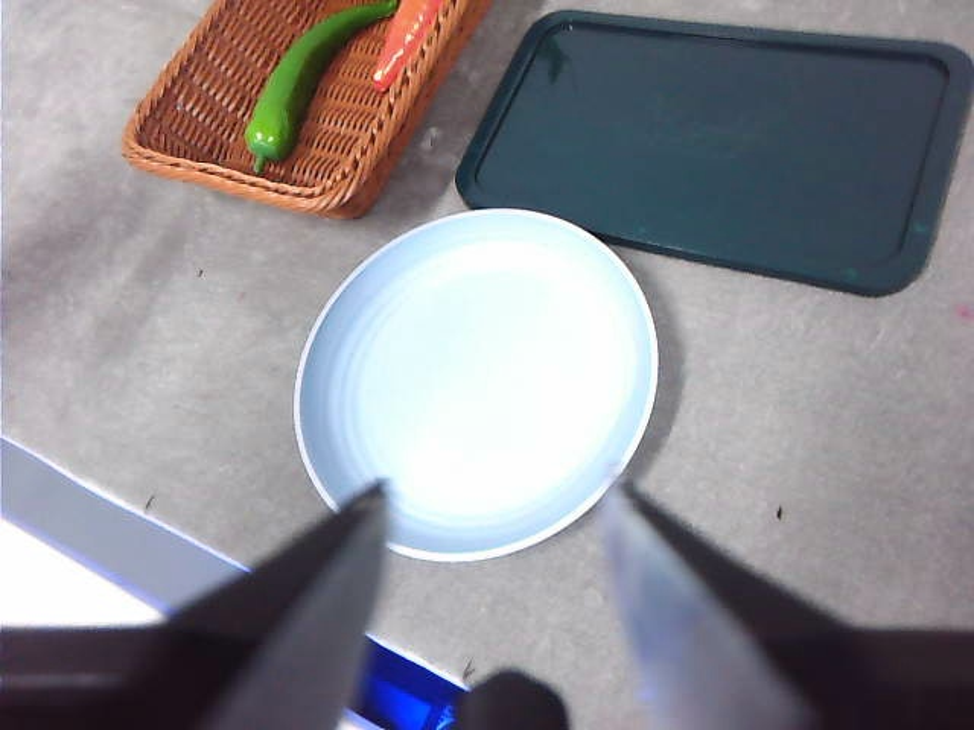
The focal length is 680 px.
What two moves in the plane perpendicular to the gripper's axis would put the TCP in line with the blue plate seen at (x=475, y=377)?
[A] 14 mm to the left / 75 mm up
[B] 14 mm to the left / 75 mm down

B

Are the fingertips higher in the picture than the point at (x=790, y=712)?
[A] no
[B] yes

B

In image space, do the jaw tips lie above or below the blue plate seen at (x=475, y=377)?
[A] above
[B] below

B

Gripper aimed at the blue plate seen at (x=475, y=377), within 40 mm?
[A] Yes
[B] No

B

